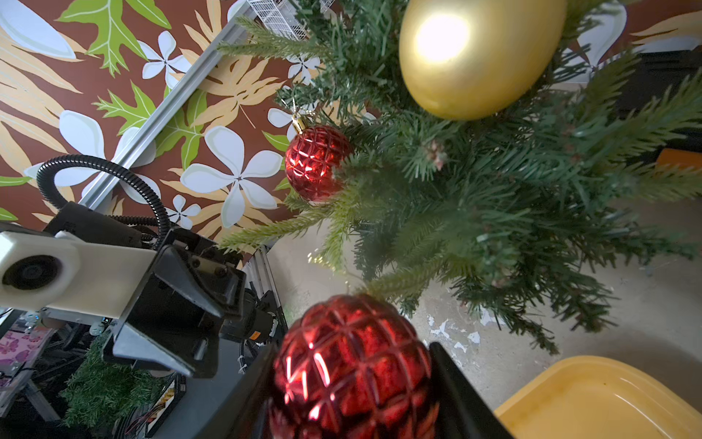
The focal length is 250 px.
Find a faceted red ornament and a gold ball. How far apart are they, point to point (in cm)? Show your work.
Faceted red ornament: pixel (352, 366), depth ~ 6.6 cm
Gold ball: pixel (476, 48), depth ~ 8.4 cm
Difference across the image ~ 10.0 cm
Depth difference = 8.4 - 6.6 = 1.8 cm
Distance = sqrt(difference across the image**2 + depth difference**2) = sqrt(10.0**2 + 1.8**2) = 10.2 cm
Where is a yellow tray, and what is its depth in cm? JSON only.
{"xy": [591, 398], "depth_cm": 24.5}
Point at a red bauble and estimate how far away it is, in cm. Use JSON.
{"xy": [320, 147], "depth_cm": 17.4}
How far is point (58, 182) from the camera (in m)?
0.528
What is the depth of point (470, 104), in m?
0.095
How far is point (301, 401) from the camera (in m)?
0.066
